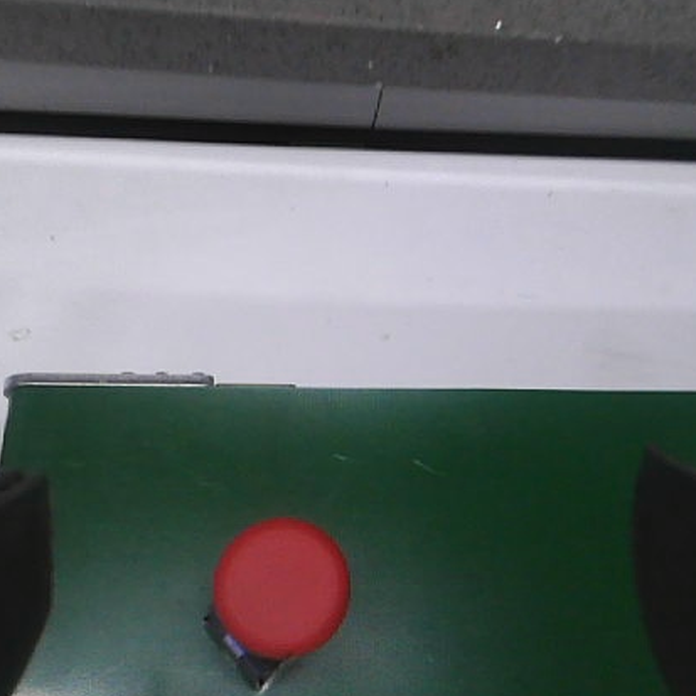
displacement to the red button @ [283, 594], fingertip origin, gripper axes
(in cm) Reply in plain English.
Measured from the fingertips in the gripper frame, the red button @ [283, 594] lies 1.4 centimetres to the left, 7.1 centimetres down and 8.7 centimetres forward.
